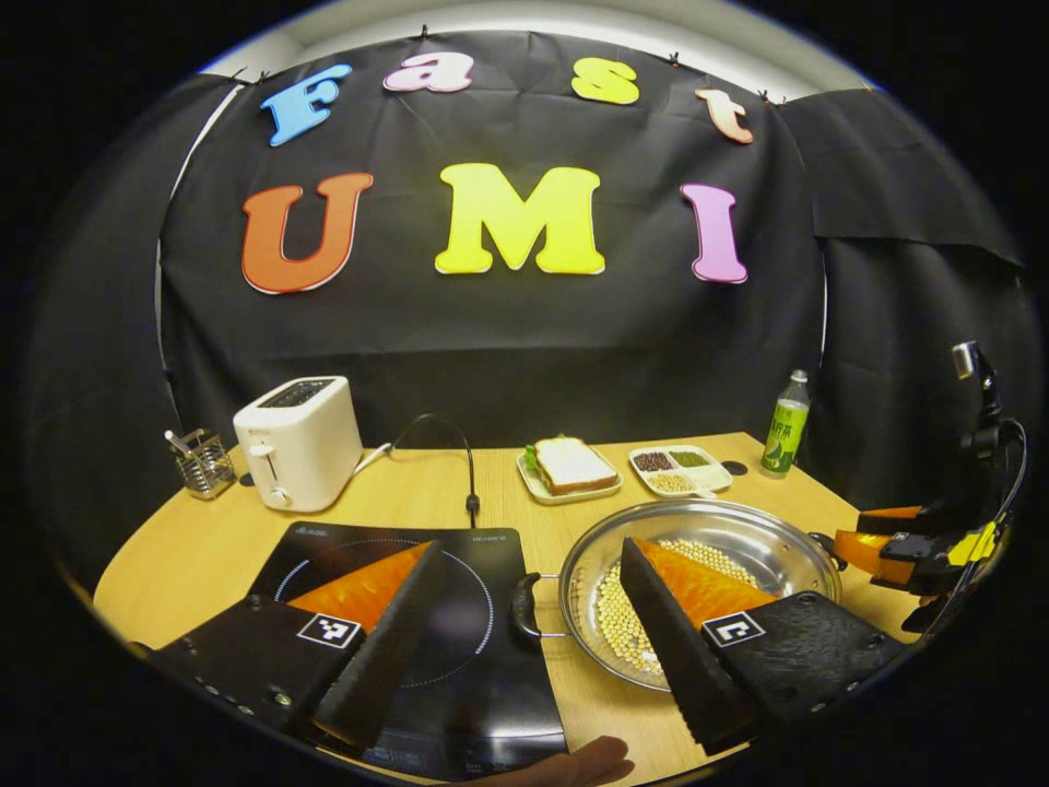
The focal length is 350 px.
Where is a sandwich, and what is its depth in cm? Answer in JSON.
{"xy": [573, 468], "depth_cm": 48.0}
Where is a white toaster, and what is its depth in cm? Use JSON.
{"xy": [296, 427], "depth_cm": 34.7}
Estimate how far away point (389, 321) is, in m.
0.595
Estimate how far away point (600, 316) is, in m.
0.669
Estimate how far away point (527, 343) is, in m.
0.659
